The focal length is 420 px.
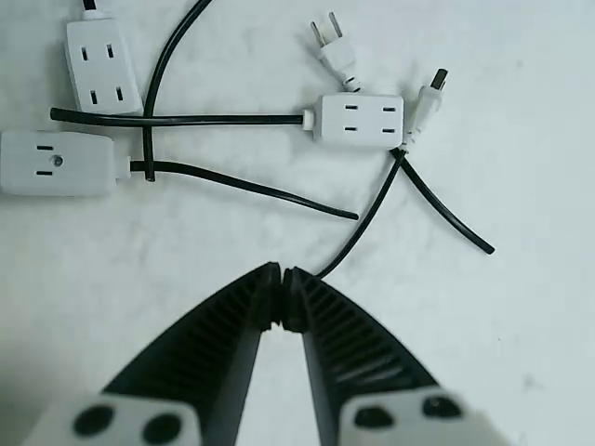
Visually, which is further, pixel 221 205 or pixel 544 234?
pixel 544 234

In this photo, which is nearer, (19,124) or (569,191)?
(19,124)

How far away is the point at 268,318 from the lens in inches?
4.81

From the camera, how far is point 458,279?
26.5 cm

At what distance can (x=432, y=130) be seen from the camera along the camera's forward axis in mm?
271

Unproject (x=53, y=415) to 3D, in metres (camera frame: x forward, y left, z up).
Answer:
(0.072, 0.041, -0.034)

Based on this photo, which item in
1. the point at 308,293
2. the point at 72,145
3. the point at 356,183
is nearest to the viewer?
the point at 308,293

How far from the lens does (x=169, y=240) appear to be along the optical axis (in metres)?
0.23

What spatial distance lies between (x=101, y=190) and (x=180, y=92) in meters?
0.07

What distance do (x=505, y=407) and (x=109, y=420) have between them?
0.27m

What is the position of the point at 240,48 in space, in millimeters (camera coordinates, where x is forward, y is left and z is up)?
(244, 30, 97)

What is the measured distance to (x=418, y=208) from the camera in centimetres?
26.4

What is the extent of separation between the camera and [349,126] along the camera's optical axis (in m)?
0.23

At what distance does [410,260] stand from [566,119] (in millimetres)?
154

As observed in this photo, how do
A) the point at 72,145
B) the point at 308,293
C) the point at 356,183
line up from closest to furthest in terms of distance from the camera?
1. the point at 308,293
2. the point at 72,145
3. the point at 356,183

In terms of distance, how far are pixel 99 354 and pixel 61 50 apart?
0.537ft

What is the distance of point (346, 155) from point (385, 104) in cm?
3.8

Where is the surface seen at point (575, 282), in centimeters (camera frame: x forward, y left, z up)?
(28.2, -18.8, -4.4)

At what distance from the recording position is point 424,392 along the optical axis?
0.08 m

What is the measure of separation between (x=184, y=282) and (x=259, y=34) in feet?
0.49

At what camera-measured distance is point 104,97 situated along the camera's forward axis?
20.6cm

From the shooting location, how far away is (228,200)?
24.0 centimetres

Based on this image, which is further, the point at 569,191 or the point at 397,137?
the point at 569,191
